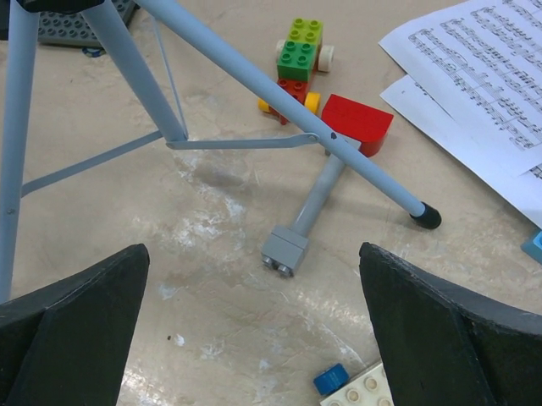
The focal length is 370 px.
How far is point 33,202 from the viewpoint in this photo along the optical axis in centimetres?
38.6

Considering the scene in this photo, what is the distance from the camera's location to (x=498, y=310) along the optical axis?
8.3 cm

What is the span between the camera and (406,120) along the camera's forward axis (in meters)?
0.38

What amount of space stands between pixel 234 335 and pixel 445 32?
0.39m

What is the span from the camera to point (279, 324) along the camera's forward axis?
0.32 metres

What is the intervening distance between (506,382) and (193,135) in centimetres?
37.3

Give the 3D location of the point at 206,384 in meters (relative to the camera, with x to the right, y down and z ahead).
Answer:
(-0.055, 0.153, 0.304)

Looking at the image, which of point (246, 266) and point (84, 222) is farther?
point (84, 222)

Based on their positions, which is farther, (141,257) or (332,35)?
(332,35)

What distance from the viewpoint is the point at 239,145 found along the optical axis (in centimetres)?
29.2

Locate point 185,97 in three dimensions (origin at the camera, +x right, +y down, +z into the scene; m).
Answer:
(-0.098, -0.121, 0.419)

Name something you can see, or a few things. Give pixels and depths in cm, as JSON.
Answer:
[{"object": "pages", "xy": [499, 76], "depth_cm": 37.0}]

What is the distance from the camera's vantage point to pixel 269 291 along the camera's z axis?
32.8 cm

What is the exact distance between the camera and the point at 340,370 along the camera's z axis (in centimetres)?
28.2

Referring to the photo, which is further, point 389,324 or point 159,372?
point 159,372

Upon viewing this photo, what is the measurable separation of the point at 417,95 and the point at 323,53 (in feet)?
0.35

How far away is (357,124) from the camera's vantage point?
1.139 ft

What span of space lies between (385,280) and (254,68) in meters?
0.15
